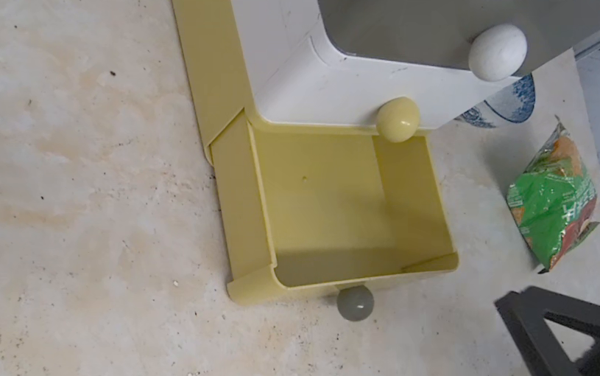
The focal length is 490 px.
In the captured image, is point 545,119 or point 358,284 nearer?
point 358,284

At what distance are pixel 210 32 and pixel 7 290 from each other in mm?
232

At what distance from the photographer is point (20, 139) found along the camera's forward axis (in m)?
0.31

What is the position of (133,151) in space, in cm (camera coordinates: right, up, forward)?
(-12.4, 2.6, 36.4)

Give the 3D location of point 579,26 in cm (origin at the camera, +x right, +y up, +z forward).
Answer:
(15.5, 8.4, 36.7)

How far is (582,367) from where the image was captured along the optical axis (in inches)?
12.57

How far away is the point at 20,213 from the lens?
291mm

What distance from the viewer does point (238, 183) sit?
0.37 metres

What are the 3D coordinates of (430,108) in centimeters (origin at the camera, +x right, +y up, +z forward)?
(8.7, 5.0, 41.4)

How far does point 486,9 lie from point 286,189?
0.18 metres

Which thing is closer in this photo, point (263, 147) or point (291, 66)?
point (291, 66)

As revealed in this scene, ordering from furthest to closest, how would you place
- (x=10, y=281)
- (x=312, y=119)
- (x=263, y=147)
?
1. (x=263, y=147)
2. (x=312, y=119)
3. (x=10, y=281)

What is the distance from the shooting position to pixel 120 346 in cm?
30.4

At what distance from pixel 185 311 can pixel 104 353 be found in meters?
0.07

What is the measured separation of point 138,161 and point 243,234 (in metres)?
0.10

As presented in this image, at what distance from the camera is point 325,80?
0.33 m

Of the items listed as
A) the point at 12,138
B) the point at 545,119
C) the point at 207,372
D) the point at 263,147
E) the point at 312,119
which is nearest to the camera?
the point at 12,138

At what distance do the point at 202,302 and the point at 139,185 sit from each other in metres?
0.09

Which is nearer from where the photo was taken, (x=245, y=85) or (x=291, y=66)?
(x=291, y=66)

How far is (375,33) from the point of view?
1.003ft

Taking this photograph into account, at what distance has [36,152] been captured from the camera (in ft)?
1.02

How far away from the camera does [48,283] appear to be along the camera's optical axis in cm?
28.7

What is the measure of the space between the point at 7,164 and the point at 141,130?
10.7 cm
